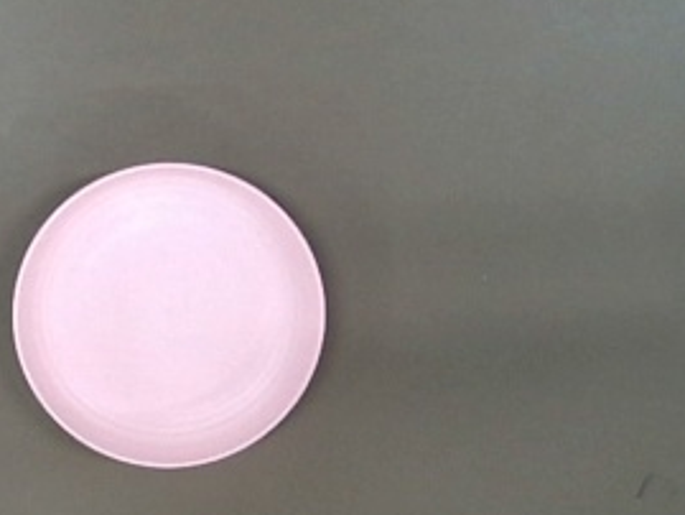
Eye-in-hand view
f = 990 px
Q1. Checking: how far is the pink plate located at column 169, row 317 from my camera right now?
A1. 63.8cm

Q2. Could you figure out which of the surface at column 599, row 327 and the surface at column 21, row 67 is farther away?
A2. The surface at column 599, row 327

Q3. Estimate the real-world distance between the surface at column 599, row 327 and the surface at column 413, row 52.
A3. 22.1cm

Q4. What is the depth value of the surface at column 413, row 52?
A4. 64.4cm

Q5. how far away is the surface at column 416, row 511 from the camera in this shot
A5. 69.3cm

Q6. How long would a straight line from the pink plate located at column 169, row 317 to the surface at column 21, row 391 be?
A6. 11.1cm

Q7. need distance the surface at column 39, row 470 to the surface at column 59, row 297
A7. 12.1cm

